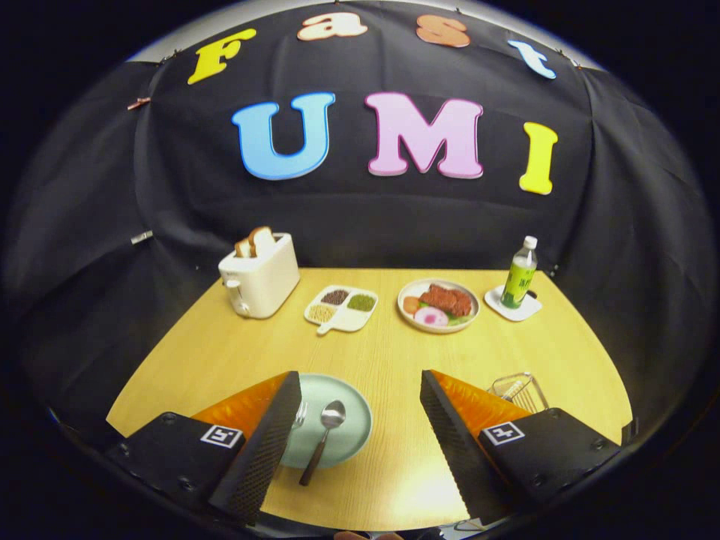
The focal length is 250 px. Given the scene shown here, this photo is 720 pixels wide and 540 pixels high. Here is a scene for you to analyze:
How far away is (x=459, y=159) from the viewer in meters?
0.630

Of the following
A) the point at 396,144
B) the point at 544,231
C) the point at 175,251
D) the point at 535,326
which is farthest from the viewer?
the point at 175,251

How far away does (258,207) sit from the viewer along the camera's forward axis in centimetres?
76.1

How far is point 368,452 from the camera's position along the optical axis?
260 mm

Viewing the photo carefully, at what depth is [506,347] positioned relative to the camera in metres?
0.435

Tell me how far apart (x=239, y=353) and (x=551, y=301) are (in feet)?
2.791

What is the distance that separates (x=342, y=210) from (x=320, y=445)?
0.701m

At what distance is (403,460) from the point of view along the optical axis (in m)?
0.241

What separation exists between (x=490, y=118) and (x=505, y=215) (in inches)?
15.08

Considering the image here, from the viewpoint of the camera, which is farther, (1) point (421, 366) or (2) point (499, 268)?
(2) point (499, 268)

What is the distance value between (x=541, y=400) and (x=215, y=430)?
0.483 meters

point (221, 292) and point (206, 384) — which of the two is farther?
point (221, 292)

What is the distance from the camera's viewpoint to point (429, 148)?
0.623 m

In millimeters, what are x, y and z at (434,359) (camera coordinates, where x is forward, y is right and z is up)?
(436, 146, -200)

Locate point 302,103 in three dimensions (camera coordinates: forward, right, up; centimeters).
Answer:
(56.1, -17.3, 57.6)

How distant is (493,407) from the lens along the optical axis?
0.082 m

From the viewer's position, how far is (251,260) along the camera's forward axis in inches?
22.23

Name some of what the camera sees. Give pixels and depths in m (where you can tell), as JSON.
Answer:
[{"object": "wire cutlery holder", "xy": [520, 391]}, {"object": "fork", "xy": [299, 414]}, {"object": "white toaster", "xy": [259, 281], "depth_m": 0.544}, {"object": "green bottle", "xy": [520, 274], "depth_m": 0.481}, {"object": "pale green plate", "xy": [349, 439], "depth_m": 0.280}]
